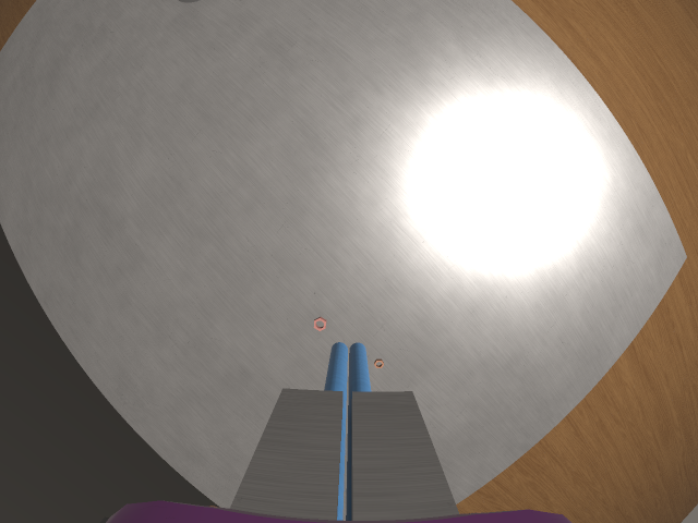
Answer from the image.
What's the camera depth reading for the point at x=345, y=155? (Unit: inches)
Approx. 13.3 inches

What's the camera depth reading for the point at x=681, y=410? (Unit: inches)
Approx. 50.8 inches

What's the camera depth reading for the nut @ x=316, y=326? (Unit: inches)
Approx. 13.8 inches

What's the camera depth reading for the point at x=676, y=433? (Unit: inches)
Approx. 51.5 inches

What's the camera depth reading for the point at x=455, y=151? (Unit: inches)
Approx. 13.2 inches

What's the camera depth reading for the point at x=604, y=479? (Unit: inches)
Approx. 52.7 inches

